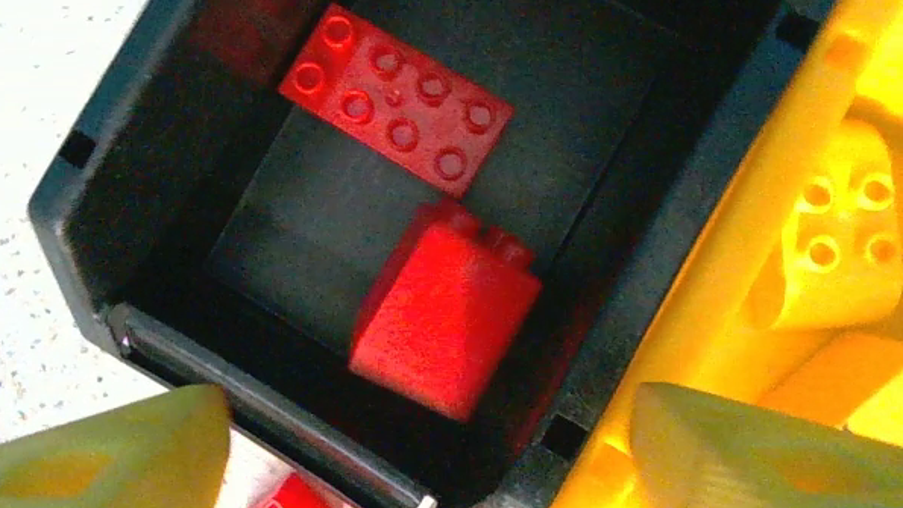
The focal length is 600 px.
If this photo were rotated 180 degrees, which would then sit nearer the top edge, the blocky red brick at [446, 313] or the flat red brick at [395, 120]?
the blocky red brick
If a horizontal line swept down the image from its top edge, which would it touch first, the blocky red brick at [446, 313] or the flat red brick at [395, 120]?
the flat red brick
